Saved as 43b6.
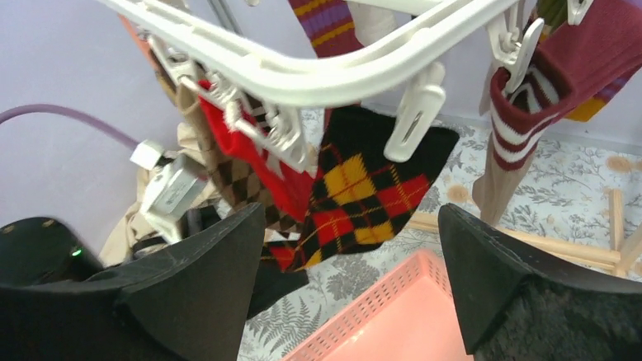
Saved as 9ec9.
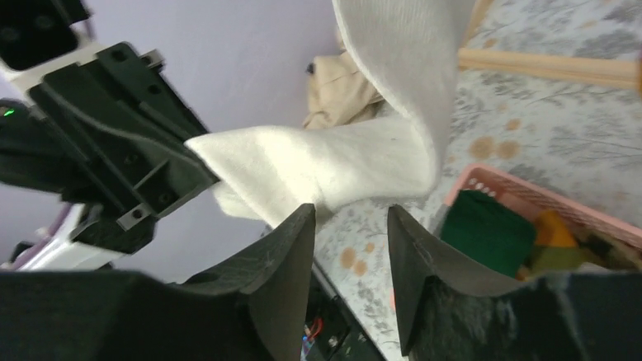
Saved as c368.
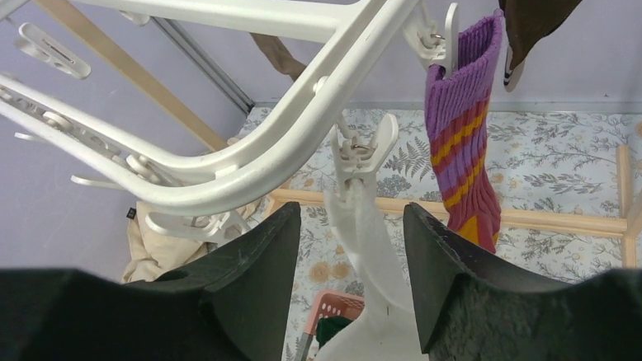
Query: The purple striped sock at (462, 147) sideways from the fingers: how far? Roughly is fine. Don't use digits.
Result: Right by sixty-seven millimetres.
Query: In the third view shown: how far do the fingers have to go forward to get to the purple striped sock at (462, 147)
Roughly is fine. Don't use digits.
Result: Sixty-seven millimetres.
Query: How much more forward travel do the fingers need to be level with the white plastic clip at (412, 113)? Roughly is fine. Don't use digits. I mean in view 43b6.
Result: Forty-seven millimetres.
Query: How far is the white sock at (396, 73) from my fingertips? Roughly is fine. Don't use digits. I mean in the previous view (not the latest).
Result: Sixty millimetres.
